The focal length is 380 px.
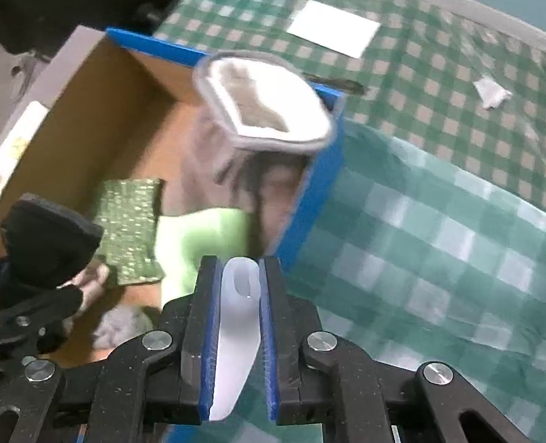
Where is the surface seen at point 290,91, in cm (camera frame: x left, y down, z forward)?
(-1.2, -8.2, 23.1)

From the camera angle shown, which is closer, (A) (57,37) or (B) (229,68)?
(B) (229,68)

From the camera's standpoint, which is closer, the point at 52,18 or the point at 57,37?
the point at 52,18

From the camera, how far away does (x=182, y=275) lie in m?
0.30

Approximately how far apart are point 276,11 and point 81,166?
69.3 cm

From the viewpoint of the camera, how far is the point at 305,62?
777mm

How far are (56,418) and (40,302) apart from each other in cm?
12.6

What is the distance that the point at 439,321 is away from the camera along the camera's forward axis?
29.1cm

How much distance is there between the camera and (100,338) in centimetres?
30.9

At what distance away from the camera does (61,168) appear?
0.32 meters

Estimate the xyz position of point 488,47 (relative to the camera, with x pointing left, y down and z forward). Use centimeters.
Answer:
(-49.0, -36.5, 68.0)

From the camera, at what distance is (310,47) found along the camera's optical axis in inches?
30.83

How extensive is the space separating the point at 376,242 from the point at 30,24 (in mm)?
1089

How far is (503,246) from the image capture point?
11.58 inches

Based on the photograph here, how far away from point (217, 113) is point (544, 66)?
2.761 ft

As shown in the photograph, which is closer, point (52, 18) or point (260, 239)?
point (260, 239)

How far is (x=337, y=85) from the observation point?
70.5cm

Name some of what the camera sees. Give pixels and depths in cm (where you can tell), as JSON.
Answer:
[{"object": "black sock", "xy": [44, 249], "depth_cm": 16.2}, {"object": "box", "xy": [317, 194]}, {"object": "small white scrap", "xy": [489, 93], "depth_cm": 66.0}, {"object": "green checked cloth", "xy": [471, 268], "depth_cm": 29.6}, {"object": "white paper", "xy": [332, 28], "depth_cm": 77.5}]
